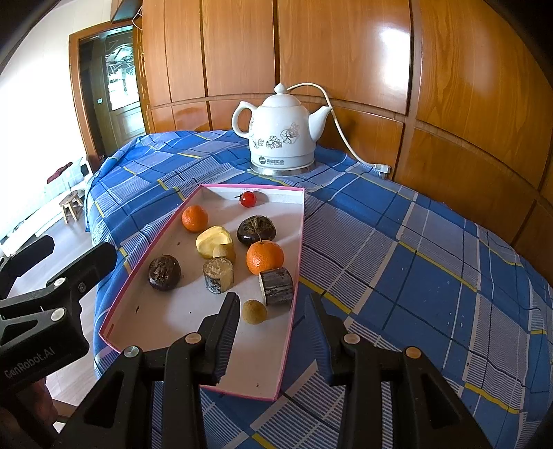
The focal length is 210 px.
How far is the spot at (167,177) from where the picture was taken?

roughly 44.1 cm

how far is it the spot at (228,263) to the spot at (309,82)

roughly 52.2 cm

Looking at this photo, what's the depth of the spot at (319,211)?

roughly 33.7 cm

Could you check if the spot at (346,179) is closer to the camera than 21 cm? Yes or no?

no

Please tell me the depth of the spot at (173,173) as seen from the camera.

roughly 45.5 cm

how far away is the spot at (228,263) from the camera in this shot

roughly 23.0 cm

